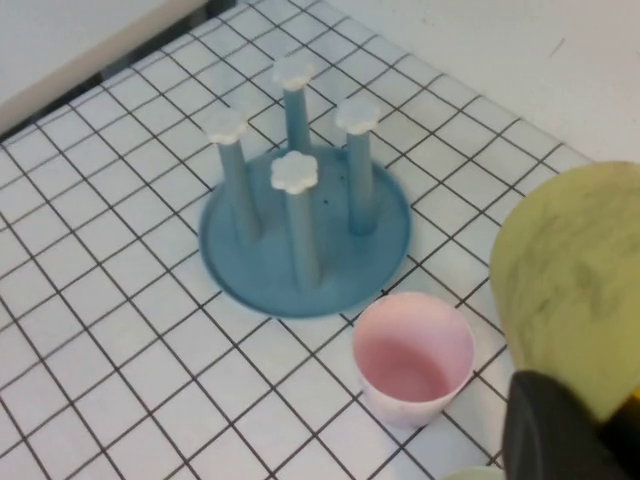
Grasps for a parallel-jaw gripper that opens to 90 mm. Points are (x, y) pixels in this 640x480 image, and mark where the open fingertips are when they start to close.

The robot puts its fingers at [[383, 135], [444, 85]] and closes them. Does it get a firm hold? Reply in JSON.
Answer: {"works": false, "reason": "finger_hits_object"}

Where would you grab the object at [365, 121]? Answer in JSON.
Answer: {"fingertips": [[335, 161], [383, 126]]}

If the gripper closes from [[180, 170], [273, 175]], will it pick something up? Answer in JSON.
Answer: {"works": false, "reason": "slips"}

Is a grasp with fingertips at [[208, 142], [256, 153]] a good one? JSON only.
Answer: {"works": true}

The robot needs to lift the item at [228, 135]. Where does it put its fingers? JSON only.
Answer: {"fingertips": [[199, 163], [266, 147]]}

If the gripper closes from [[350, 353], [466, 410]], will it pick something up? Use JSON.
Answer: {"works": true}

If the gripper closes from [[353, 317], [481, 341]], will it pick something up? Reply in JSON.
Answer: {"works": true}

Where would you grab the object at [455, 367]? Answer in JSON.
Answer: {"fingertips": [[344, 366], [470, 396]]}

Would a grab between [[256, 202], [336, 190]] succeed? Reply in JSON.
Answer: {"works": true}

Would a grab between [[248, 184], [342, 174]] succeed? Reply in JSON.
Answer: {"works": true}

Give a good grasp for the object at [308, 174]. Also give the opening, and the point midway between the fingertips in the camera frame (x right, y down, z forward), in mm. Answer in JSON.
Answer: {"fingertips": [[259, 202], [332, 200]], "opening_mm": 53, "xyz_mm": [-16, -37, 436]}

